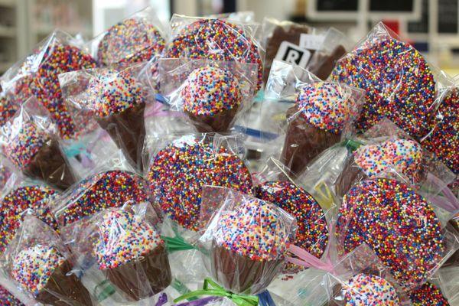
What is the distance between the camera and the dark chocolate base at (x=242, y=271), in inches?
20.6 in or so.
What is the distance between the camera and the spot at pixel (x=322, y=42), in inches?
29.6 in or so.
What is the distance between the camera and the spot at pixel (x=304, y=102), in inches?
22.7 in or so.
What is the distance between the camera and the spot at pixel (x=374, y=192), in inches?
21.6 in or so.
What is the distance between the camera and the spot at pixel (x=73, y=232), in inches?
22.3 in or so.
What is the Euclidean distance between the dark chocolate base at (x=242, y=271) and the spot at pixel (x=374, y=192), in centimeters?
Around 10.9 cm, point to point.
